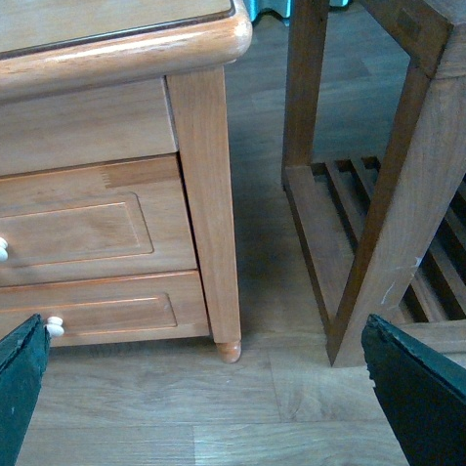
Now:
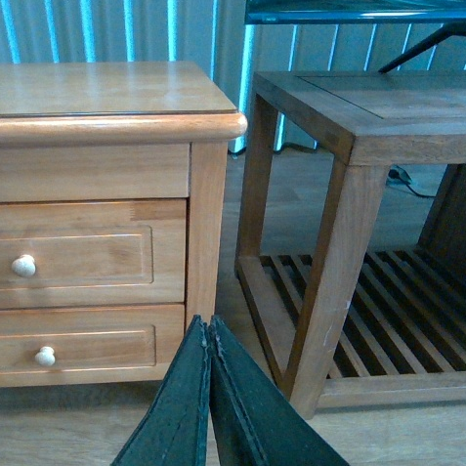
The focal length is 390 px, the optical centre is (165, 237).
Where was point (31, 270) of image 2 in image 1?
[1, 255]
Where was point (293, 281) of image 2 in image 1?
[353, 192]
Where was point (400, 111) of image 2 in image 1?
out of view
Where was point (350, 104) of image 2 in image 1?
out of view
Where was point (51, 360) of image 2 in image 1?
[59, 331]
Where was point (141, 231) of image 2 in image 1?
[123, 198]
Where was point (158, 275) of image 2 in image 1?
[159, 243]
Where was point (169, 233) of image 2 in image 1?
[161, 198]
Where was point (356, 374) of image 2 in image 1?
[425, 319]
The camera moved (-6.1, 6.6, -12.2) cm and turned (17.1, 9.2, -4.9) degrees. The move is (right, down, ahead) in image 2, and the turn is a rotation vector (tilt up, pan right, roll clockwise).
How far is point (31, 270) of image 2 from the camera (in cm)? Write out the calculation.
Same point in image 1: (1, 255)
Lens distortion: small
With the camera's turn undone = (1, 255) rotated by (-17.1, -9.2, 4.9) degrees = (-98, 365)
Parallax in x = -98 - 31 = -129 px
Pixels from centre = -98 - 165 = -263 px
Depth = (focal length × move right - pixels from centre × move ahead) / parallax = (390 × (-6.1) - (-263) × (-12.2)) / (-129) = (-2379 - 3208.6) / (-129) = -5587.6 / (-129) = 43.3 cm
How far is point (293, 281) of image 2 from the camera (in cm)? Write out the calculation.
Same point in image 1: (353, 192)
Lens distortion: small
With the camera's turn undone = (353, 192) rotated by (-17.1, -9.2, 4.9) degrees = (281, 322)
Parallax in y = 322 - 281 = 41 px
Pixels from centre = 322 - 237 = 85 px
Depth = (focal length × move down - pixels from centre × move ahead) / parallax = (390 × 6.6 - 85 × (-12.2)) / 41 = (2574 - (-1037)) / 41 = 3611 / 41 = 88.1 cm
